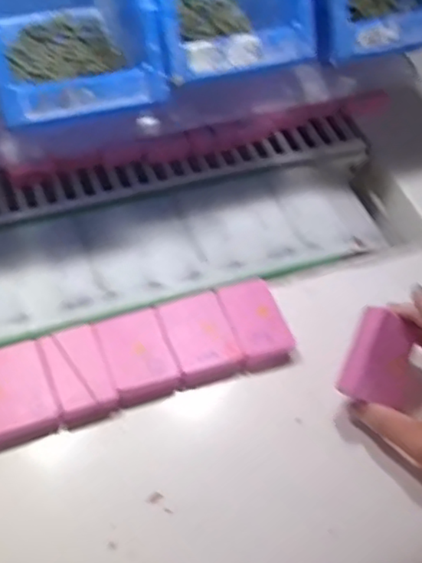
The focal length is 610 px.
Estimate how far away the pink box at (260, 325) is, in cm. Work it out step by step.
Opposite edges: (242, 282), (275, 366)
Physical size ≈ 7.4 cm
Size in the image = √((275 - 242)² + (366 - 282)²) = 90 px
Depth = focal length · physical size / size in the image = 610 · 7.4 / 90 = 50.2 cm
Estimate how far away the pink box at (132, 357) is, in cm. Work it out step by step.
Opposite edges: (124, 315), (154, 399)
Physical size ≈ 7.2 cm
Size in the image = √((154 - 124)² + (399 - 315)²) = 89 px
Depth = focal length · physical size / size in the image = 610 · 7.2 / 89 = 49.3 cm
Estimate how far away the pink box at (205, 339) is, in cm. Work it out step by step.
Opposite edges: (184, 298), (218, 380)
Physical size ≈ 7.1 cm
Size in the image = √((218 - 184)² + (380 - 298)²) = 89 px
Depth = focal length · physical size / size in the image = 610 · 7.1 / 89 = 48.7 cm
